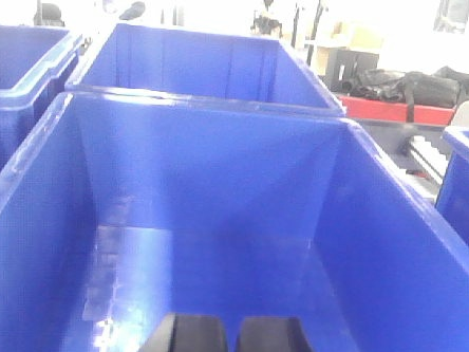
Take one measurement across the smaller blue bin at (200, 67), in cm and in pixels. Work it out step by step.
Physical size ~ 33.1 cm
Edge pixels: (84, 55), (319, 80)
Size in the image = sqrt((319 - 84)**2 + (80 - 55)**2) = 236 px
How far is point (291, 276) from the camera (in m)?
0.612
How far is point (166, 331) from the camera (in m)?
0.108
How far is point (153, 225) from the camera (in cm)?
66.3
